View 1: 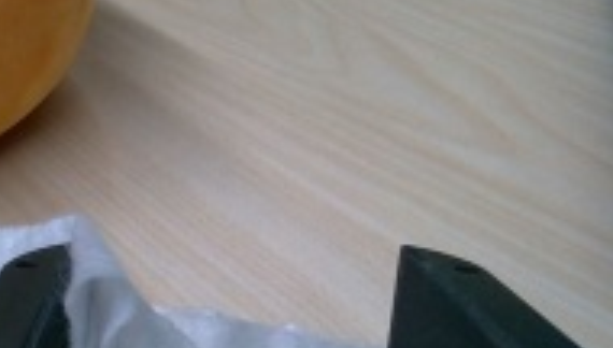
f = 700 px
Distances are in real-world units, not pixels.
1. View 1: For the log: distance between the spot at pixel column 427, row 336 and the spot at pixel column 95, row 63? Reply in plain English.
The distance of the spot at pixel column 427, row 336 from the spot at pixel column 95, row 63 is about 17cm.
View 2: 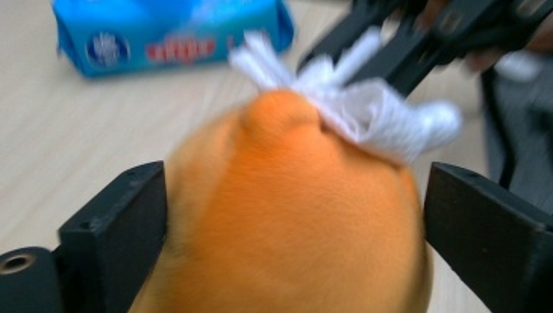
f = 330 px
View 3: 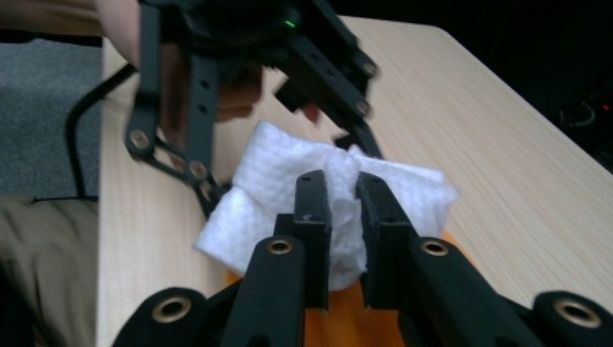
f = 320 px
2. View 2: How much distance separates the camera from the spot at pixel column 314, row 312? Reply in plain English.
The range from the camera to the spot at pixel column 314, row 312 is 9cm.
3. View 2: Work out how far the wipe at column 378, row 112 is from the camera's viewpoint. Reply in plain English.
By my estimate, the wipe at column 378, row 112 is 9cm from the camera.
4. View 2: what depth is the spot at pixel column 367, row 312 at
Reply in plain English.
From the lens, the spot at pixel column 367, row 312 is about 9cm away.
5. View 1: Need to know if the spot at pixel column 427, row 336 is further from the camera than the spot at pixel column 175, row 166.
no
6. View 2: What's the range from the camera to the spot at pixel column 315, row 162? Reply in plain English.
The depth of the spot at pixel column 315, row 162 is 9cm.
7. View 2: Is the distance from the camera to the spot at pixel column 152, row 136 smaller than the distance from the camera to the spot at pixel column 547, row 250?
no
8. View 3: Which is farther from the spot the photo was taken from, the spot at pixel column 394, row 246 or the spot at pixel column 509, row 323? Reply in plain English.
Out of the spot at pixel column 394, row 246 and the spot at pixel column 509, row 323, the one further from the camera is the spot at pixel column 394, row 246.
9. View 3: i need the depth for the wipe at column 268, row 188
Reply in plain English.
The estimated depth of the wipe at column 268, row 188 from the camera is 8cm.
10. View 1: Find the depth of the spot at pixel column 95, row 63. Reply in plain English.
The estimated depth of the spot at pixel column 95, row 63 from the camera is 23cm.
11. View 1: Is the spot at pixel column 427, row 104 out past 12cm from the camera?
yes
